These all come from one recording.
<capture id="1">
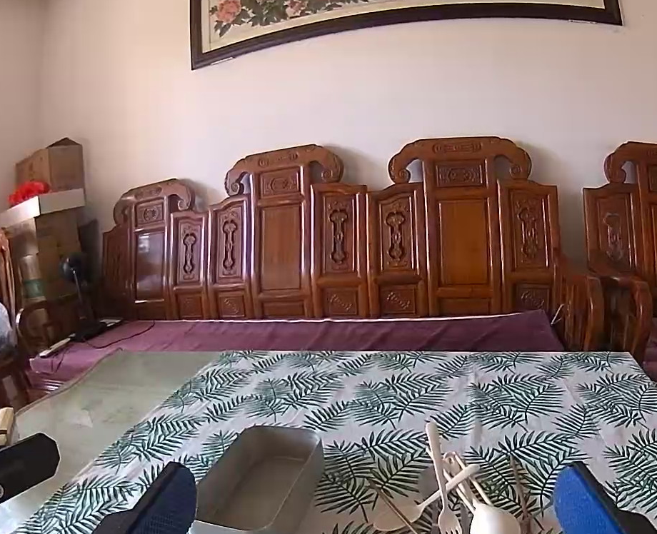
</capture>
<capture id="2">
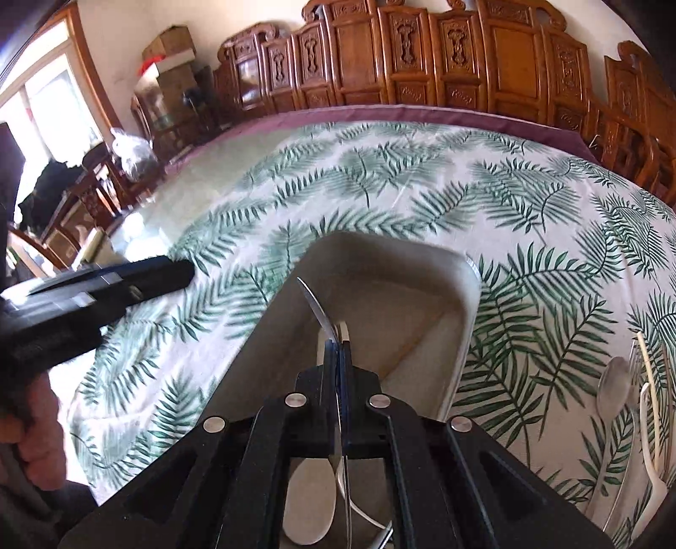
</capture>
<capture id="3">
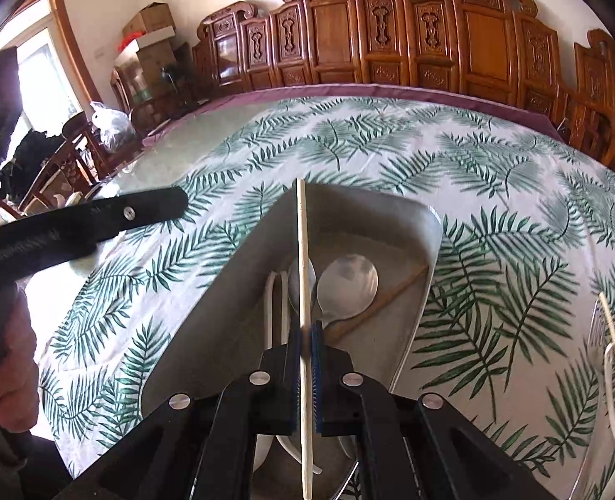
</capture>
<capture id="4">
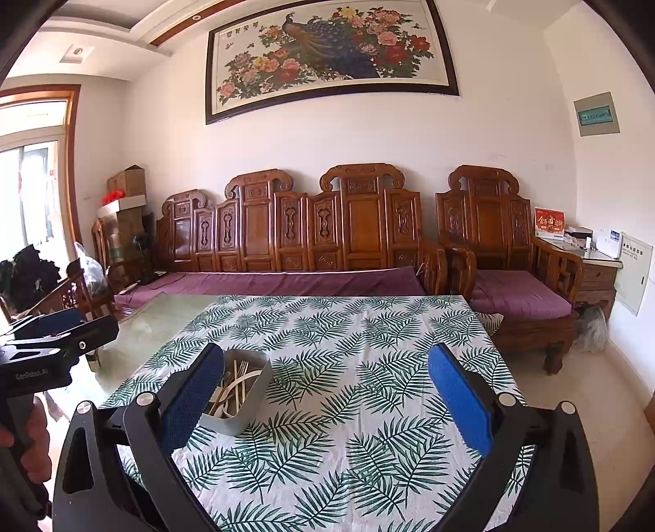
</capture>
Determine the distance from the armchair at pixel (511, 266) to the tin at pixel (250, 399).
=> Roughly 5.2 feet.
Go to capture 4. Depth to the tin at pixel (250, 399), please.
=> Around 1.4 feet.
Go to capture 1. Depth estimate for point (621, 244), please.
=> It's about 4.3 feet away.
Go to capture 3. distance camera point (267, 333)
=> 0.5 feet, roughly.
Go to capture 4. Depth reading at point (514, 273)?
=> Maybe 3.9 feet.
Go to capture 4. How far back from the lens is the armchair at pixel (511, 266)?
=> Roughly 4.2 feet.
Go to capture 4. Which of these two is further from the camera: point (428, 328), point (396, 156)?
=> Point (396, 156) is the farther one.
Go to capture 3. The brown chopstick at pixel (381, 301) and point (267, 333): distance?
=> Approximately 0.3 feet.
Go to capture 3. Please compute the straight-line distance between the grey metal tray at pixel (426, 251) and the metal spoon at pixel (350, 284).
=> roughly 0.2 feet
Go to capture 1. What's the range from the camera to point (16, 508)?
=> 1.6 feet from the camera.
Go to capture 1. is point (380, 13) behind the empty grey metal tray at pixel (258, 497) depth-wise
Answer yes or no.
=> Yes
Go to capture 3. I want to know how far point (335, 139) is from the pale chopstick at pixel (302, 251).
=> Straight line: 0.9 feet.
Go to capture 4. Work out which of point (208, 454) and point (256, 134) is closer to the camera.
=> Point (208, 454).
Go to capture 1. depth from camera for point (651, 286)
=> Its depth is about 4.1 feet.
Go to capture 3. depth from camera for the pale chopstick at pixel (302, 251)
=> It's 0.5 feet away.
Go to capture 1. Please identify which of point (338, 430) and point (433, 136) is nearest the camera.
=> Point (338, 430) is closest.
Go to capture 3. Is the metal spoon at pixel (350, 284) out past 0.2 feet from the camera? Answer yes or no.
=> Yes
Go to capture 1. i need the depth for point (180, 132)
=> 6.3 feet from the camera.
